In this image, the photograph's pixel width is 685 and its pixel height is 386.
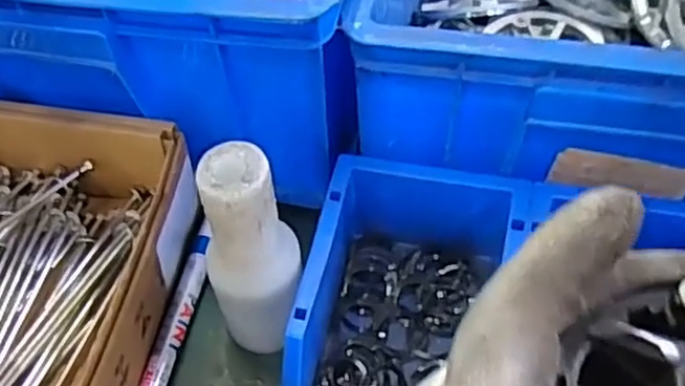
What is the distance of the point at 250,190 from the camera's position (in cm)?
31.6

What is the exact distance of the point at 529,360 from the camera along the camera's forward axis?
0.170m

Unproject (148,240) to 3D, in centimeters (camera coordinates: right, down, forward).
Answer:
(-10.7, 2.6, 38.2)

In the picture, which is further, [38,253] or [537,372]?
[38,253]

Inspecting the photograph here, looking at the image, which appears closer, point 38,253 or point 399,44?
point 399,44

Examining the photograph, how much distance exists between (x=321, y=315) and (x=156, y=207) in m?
0.109

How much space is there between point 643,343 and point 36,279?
34.2 cm

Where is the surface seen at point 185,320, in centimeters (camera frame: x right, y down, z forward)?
(-9.8, 7.9, 43.1)

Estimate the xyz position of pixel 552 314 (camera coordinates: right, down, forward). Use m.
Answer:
(0.048, 0.029, 0.175)

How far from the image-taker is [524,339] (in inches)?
6.72

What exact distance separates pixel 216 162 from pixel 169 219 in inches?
3.87

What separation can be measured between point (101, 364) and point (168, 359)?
78 mm

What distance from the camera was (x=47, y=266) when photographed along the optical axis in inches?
16.45

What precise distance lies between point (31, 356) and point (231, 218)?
0.513ft

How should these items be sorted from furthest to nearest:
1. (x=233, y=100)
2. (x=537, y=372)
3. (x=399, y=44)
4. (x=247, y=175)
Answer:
(x=233, y=100) > (x=399, y=44) > (x=247, y=175) > (x=537, y=372)

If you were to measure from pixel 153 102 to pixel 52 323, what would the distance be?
0.470 ft

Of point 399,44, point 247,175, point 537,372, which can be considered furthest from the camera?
point 399,44

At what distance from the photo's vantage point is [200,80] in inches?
15.87

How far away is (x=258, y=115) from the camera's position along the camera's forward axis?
42.9 centimetres

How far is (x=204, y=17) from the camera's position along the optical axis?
362mm

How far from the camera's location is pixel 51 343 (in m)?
0.382

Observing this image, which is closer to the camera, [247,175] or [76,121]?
[247,175]

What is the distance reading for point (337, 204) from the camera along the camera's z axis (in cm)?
40.5
